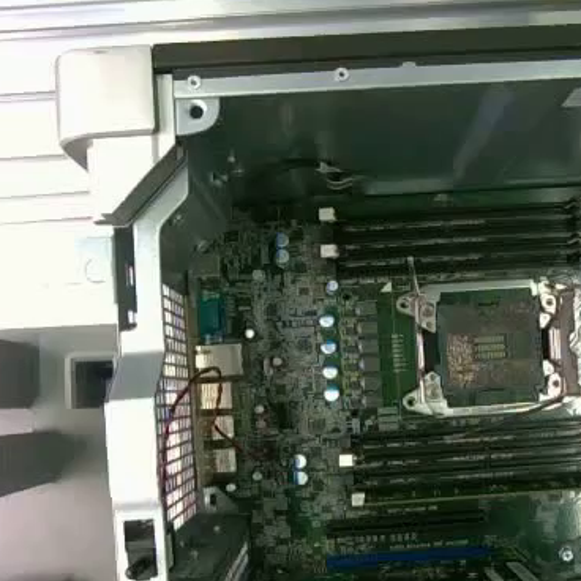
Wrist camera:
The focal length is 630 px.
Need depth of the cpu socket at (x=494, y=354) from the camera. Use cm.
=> 35.7 cm
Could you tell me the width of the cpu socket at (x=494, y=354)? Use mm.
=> 86 mm
